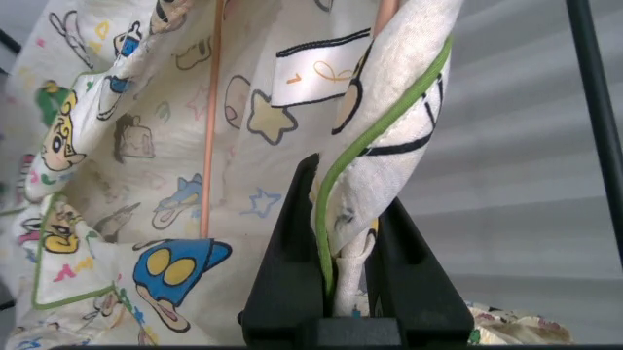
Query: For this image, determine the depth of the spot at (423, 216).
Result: 117 cm
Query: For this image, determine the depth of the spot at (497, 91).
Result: 105 cm
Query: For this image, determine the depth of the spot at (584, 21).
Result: 49 cm
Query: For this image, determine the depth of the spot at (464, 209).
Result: 108 cm
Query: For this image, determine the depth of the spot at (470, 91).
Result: 111 cm
